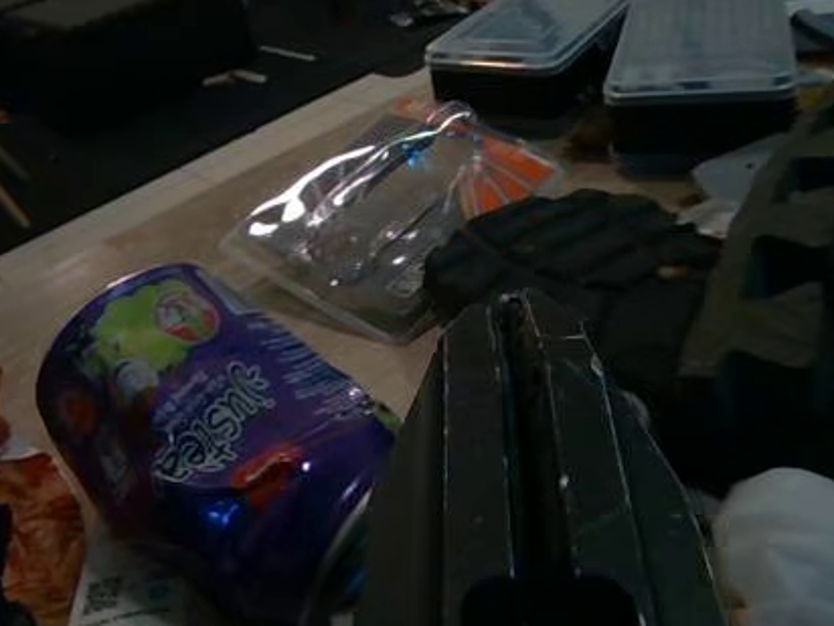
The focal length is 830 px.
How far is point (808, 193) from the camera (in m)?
0.255
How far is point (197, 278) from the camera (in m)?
0.238
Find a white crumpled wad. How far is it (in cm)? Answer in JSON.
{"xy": [832, 568], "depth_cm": 15.7}
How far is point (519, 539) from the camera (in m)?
0.069
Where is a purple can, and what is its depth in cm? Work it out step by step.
Location: (205, 428)
Endpoints: (151, 545), (296, 338)
Size in the image = sqrt((296 - 151)^2 + (545 - 338)^2) = 253 px
Real size ≈ 6.8 cm
Depth = focal length * real size / size in the image = 830 * 6.8 / 253 = 22.3 cm
